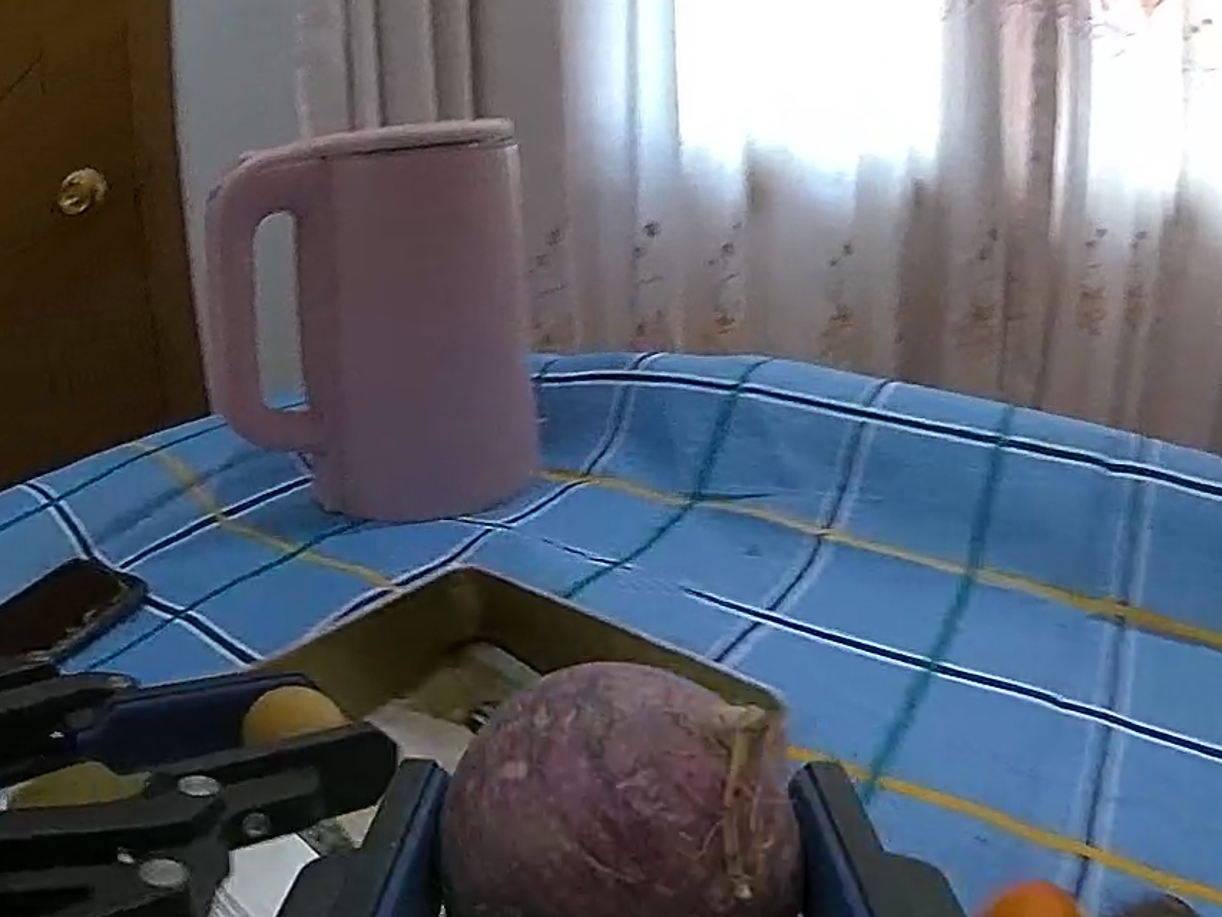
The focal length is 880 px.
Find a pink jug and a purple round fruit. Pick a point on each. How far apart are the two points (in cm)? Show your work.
Pink jug: at (409, 250), depth ≈ 42.4 cm
Purple round fruit: at (616, 837), depth ≈ 8.9 cm
Difference in the image plane ≈ 21.3 cm
Depth difference = 42.4 - 8.9 = 33.5 cm
Straight-line distance = √(difference in the image plane² + depth difference²) = √(21.3² + 33.5²) = 39.7 cm
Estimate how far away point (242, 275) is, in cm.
40.2
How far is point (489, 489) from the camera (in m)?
0.491
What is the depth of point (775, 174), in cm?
120.2
